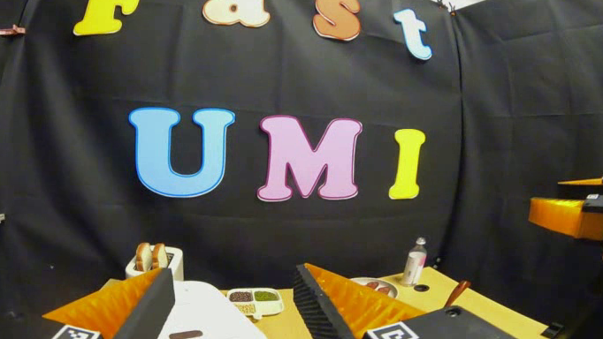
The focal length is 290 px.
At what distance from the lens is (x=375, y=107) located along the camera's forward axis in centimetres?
100.5

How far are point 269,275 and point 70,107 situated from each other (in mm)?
935

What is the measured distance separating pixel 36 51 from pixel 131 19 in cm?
38.7

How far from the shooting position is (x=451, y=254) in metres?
1.158

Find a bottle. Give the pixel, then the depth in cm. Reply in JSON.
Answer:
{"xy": [414, 261], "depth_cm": 86.8}

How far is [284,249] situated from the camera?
92.0cm

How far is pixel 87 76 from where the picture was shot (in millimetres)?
671

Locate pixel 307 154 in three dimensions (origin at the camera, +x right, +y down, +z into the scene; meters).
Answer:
(0.020, -0.053, 0.926)

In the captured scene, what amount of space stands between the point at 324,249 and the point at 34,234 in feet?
3.340

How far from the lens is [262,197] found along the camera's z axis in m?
0.883

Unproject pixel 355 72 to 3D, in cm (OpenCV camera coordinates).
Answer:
(21.5, -38.8, 97.0)

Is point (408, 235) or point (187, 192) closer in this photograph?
point (187, 192)

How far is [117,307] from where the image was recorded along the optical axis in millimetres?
87

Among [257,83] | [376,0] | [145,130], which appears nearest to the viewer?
[145,130]

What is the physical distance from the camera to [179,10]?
76.0 cm

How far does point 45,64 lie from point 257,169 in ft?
2.827

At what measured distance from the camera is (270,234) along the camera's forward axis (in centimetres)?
90.2

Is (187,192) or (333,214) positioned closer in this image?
(187,192)
